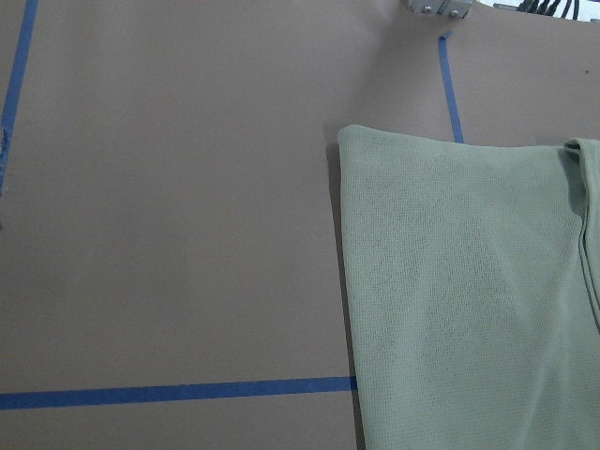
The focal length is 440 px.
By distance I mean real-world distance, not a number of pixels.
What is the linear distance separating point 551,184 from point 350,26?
0.841ft

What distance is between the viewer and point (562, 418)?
1.132 ft

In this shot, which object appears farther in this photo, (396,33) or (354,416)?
(396,33)

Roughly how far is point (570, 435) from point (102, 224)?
398 millimetres

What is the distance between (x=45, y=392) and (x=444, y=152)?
0.377m

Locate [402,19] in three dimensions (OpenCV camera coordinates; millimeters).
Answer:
(109, -222, 465)

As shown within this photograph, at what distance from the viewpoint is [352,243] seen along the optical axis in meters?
0.363

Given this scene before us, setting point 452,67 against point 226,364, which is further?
point 452,67

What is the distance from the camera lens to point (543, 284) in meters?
0.385

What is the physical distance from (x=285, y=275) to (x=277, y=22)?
0.254 m

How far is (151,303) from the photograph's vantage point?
0.315m

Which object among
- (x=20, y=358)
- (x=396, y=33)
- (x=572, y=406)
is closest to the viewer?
(x=20, y=358)

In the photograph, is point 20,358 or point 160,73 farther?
point 160,73

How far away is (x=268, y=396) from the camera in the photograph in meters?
0.310

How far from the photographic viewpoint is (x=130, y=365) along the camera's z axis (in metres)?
0.299

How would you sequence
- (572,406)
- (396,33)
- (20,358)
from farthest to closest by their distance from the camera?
(396,33) > (572,406) > (20,358)

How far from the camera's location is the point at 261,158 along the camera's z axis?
1.226 ft

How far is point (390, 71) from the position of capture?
0.436 metres

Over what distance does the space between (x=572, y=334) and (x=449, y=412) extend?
13.7 centimetres

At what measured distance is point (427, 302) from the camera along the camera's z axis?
14.03 inches

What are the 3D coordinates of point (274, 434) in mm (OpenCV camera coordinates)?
(-18, 143, 302)

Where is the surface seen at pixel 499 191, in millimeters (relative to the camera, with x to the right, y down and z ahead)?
(188, -34, 413)
